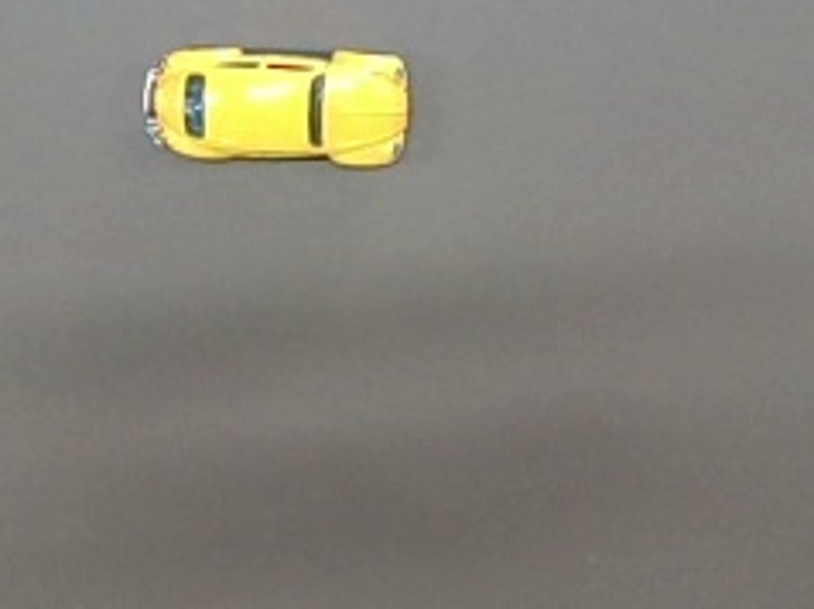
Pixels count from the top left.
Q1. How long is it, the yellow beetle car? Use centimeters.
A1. 11.1

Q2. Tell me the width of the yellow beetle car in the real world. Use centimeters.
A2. 4.6

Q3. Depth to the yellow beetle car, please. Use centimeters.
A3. 54.4

